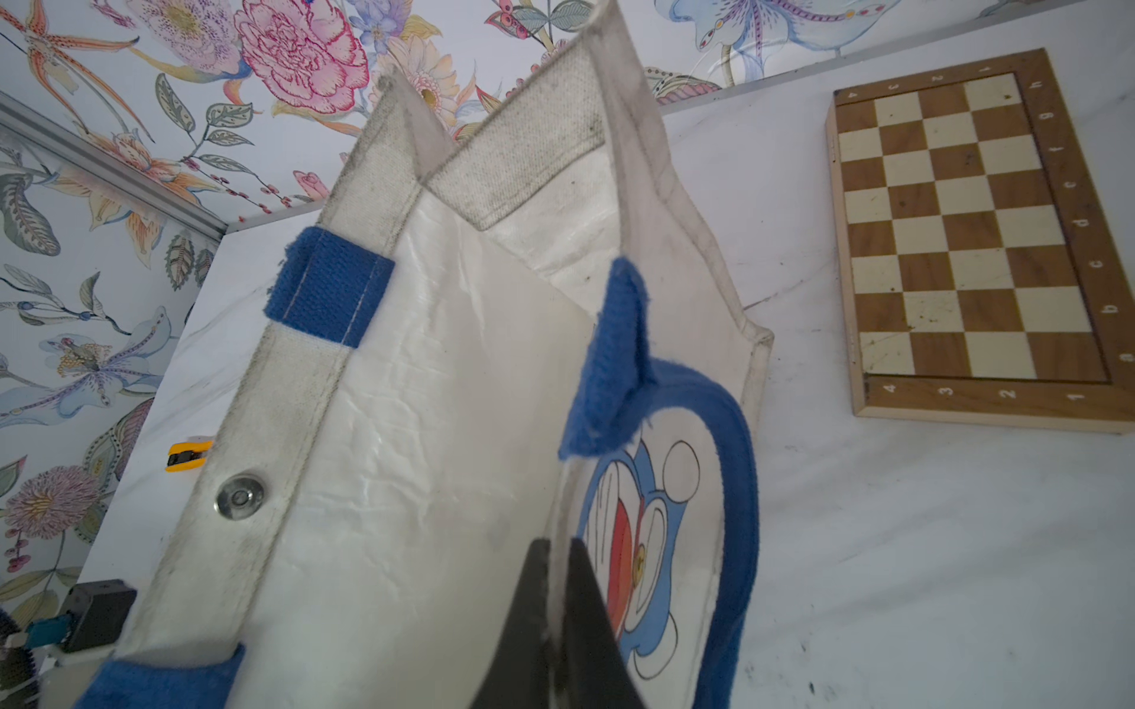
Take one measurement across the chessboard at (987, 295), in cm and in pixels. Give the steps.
Physical size ≈ 24.4 cm
Opposite edges: (966, 64), (1000, 423)
Size in the image = √((1000 - 966)² + (423 - 64)²) = 361 px
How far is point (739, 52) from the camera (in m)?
0.399
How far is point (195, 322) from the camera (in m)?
0.633
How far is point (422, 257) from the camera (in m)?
0.161
